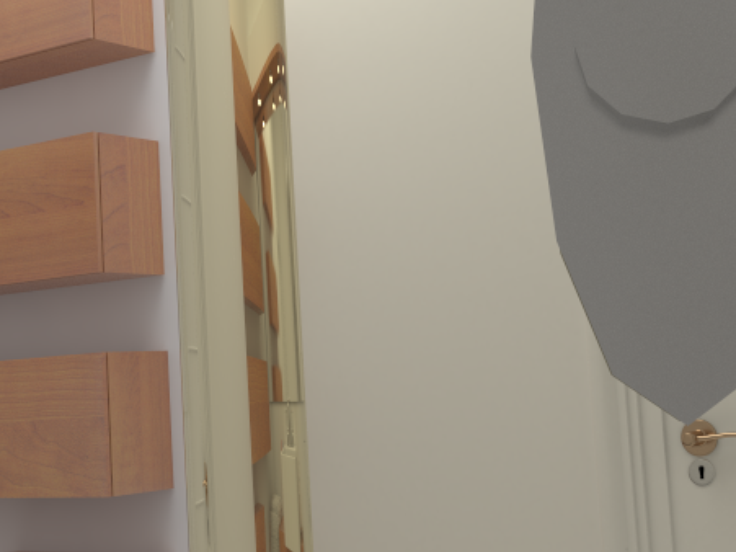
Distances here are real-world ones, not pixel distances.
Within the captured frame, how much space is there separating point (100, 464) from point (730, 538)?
7.63 ft

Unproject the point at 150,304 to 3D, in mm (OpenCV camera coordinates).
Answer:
(-394, 52, 2632)

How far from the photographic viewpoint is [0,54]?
264 cm

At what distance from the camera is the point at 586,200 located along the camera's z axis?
0.21m

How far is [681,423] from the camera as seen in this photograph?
0.21 meters

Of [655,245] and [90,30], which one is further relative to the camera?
[90,30]

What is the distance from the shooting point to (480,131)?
0.73 ft

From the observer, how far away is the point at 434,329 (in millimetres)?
221

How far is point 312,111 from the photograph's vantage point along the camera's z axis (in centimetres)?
23

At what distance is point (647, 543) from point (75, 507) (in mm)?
2610

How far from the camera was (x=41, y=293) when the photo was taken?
2799 millimetres

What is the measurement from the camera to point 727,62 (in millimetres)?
204

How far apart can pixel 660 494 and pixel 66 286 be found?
103 inches

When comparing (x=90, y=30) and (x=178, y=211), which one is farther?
(x=90, y=30)

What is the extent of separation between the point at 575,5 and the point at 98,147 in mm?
2358

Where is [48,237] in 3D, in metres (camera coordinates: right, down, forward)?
(-0.56, -0.07, 2.56)

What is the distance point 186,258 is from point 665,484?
0.26 feet

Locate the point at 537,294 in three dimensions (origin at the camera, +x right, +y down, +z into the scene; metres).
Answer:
(0.03, 0.00, 0.22)

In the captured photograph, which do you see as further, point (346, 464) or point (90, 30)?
point (90, 30)

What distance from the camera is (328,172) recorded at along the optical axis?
8.9 inches

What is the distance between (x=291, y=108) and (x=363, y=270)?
0.03m
